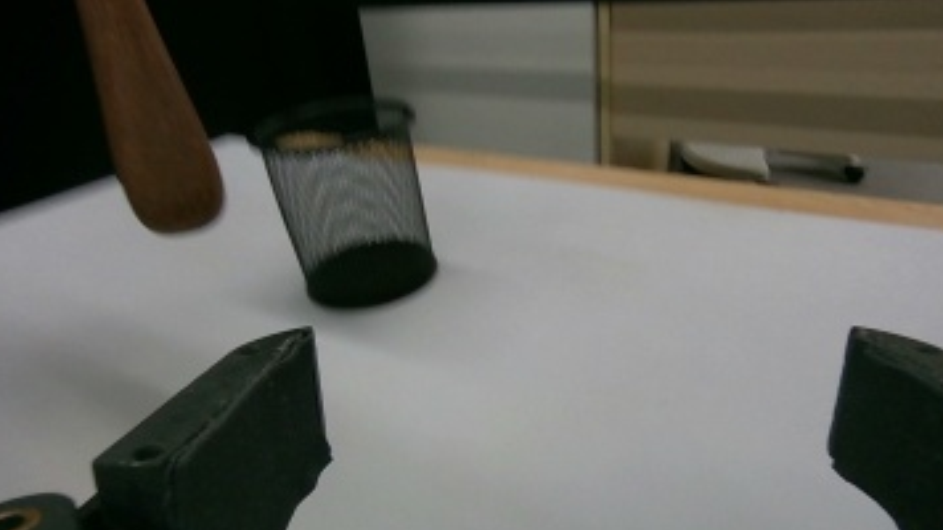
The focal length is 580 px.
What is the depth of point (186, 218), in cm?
19.1
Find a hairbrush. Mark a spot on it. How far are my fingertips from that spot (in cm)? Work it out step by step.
Where the fingertips would meet: pixel (571, 359), depth ≈ 11.2 cm
Hairbrush: pixel (152, 117), depth ≈ 18.2 cm
Ahead = object depth - fingertip depth = 18.2 - 11.2 = 7.0 cm
Right of the fingertips ≈ -12.8 cm
Down from the fingertips ≈ -7.2 cm
Straight-line distance = √(ahead² + right² + down²) = √(7.0² + (-12.8)² + (-7.2)²) = 16.3 cm
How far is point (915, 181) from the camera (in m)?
1.847
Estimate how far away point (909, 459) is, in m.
0.081
